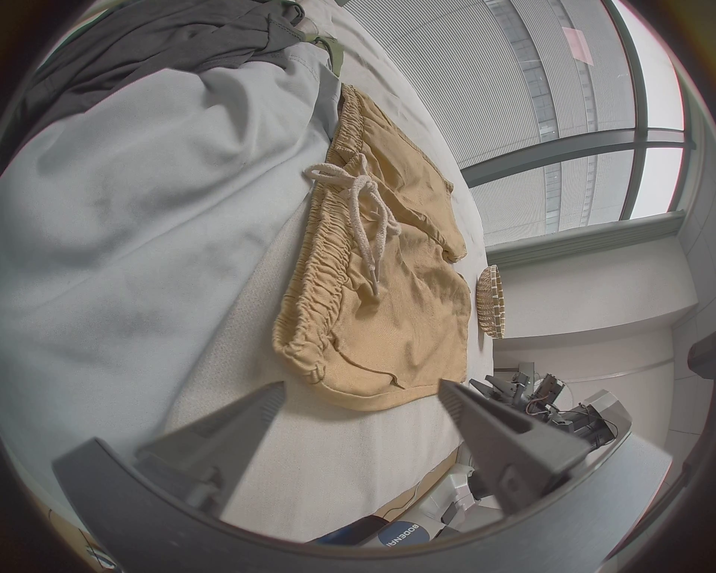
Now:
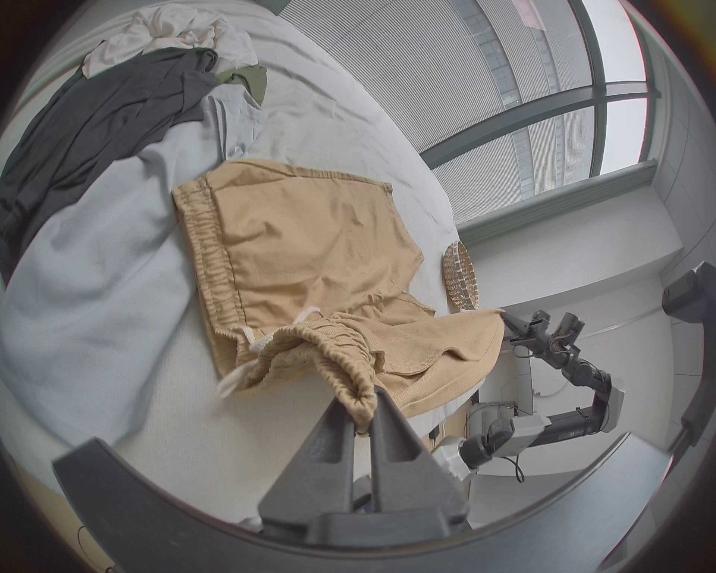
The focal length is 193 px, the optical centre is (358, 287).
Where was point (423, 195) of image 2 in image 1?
[465, 212]
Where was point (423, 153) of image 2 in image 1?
[462, 171]
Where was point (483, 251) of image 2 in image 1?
[505, 278]
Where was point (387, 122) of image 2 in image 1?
[437, 132]
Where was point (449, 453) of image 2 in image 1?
[458, 481]
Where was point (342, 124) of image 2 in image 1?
[406, 124]
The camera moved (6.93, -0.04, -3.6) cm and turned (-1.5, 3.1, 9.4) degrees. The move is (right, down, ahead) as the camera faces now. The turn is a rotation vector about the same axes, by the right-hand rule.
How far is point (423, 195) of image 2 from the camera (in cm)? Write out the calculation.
Same point in image 1: (465, 212)
Lens distortion: too large to triangulate
Estimated depth ~ 75.7 cm
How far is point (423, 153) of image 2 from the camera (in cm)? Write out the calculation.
Same point in image 1: (462, 171)
Lens distortion: too large to triangulate
Estimated depth ~ 123.7 cm
